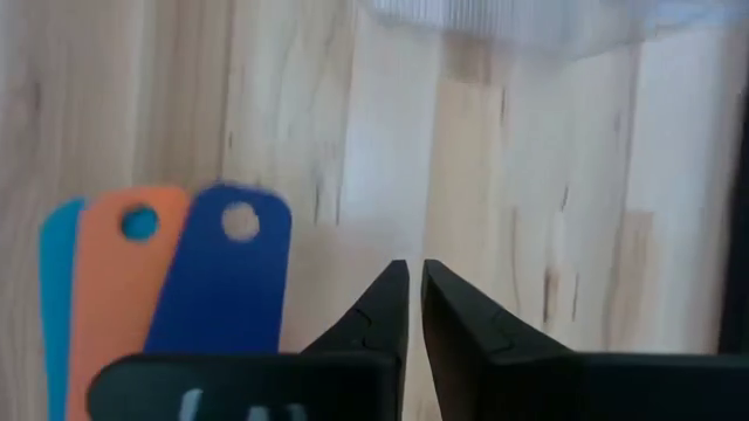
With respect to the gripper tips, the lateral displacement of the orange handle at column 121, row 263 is 81 millimeters left.
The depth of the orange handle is 102 millimeters.
